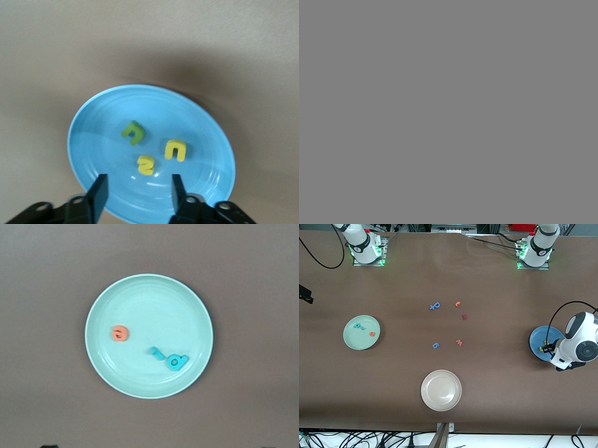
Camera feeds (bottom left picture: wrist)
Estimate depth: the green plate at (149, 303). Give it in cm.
54.1

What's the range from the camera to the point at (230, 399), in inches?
22.2

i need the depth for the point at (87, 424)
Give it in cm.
60.5

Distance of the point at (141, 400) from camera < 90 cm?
yes

